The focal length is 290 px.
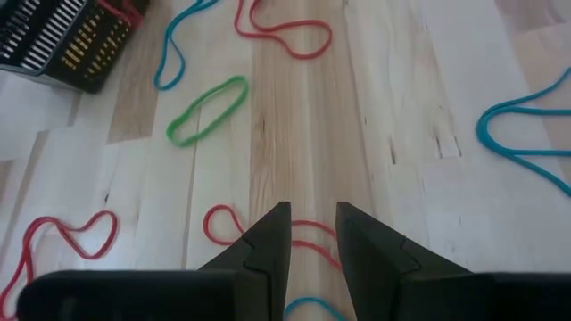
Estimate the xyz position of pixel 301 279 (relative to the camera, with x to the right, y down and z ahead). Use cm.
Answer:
(0.8, 6.7, 16.5)

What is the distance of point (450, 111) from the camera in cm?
17.7

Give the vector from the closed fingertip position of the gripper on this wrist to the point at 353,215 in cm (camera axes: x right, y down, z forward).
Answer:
(1.0, -0.2, -1.8)

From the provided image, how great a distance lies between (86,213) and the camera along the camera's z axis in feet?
0.74

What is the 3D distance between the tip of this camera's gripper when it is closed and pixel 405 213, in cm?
7.9

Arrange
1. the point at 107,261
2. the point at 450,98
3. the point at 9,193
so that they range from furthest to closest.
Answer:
the point at 9,193 > the point at 107,261 > the point at 450,98

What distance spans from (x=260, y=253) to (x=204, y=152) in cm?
16.2

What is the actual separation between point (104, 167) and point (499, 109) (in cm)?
28.5

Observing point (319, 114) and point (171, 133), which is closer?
point (319, 114)

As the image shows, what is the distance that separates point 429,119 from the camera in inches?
7.01

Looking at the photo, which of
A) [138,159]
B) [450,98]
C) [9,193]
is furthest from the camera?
[9,193]

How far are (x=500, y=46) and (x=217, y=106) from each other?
0.20 metres

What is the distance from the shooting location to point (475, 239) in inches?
5.88

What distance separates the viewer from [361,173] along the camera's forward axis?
7.00 inches

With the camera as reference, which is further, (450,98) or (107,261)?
(107,261)

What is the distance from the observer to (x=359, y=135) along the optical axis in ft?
0.61

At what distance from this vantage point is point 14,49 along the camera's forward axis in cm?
27.6

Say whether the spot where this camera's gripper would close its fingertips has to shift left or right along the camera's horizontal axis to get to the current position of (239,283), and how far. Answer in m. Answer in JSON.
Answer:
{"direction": "left", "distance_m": 0.017}

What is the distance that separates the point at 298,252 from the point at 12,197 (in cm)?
26.3

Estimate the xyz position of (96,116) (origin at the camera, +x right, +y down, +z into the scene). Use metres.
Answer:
(-0.174, -0.042, 0.261)

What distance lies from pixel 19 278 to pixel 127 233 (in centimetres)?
9.8

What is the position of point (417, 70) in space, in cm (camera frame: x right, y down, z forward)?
(8.6, -6.1, 19.2)

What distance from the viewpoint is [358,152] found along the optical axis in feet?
0.60

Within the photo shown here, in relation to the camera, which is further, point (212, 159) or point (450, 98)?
point (212, 159)

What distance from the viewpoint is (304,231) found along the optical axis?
175 mm

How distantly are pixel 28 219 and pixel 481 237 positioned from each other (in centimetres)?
33.0

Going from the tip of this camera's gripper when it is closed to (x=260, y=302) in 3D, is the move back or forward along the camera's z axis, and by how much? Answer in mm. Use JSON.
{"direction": "back", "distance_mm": 60}
